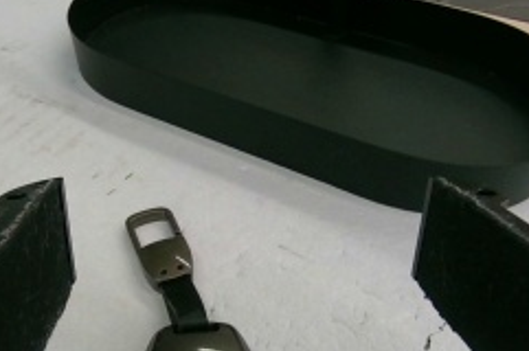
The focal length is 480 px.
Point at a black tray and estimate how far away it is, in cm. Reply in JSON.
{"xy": [372, 86], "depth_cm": 28.8}
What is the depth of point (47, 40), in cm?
32.7
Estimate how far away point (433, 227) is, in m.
0.105
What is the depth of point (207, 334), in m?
0.158
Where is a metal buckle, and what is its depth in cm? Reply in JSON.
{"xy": [165, 257], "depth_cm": 18.9}
